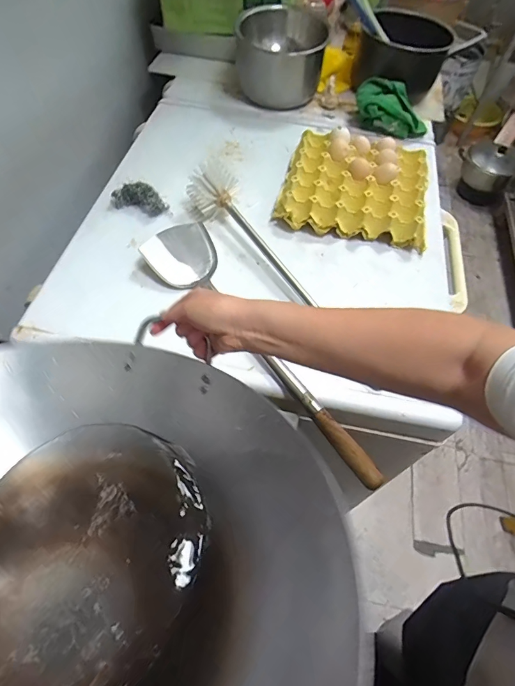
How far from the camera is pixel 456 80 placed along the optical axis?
1.952m

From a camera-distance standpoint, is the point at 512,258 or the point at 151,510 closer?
the point at 151,510

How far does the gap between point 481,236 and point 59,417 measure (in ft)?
7.806

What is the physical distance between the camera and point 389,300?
815mm

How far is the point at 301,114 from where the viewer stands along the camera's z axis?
3.413 ft

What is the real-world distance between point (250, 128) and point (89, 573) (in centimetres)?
98.0

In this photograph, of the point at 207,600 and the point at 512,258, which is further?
the point at 512,258

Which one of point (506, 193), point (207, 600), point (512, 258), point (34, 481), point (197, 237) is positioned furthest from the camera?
point (506, 193)

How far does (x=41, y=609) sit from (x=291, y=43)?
1.219 metres

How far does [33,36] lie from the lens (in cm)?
116.7

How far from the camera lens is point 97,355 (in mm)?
482

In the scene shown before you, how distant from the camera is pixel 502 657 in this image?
272mm

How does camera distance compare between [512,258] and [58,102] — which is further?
[512,258]

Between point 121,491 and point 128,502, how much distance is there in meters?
0.015

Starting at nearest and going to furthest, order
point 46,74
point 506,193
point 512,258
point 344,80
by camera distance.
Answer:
point 344,80 < point 46,74 < point 512,258 < point 506,193

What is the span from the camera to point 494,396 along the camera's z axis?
0.295 metres

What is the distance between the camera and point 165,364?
48.6 cm

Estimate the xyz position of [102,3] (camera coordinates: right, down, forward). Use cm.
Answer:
(-47.0, -102.9, 121.0)

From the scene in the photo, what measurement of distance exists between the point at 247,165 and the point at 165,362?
0.615 metres

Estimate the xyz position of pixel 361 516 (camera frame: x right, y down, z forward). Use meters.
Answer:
(0.355, 0.594, 1.366)

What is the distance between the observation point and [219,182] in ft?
2.515

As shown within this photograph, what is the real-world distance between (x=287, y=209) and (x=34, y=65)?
3.293 ft

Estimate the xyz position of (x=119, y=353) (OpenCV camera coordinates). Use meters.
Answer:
(-0.167, 0.013, 0.485)
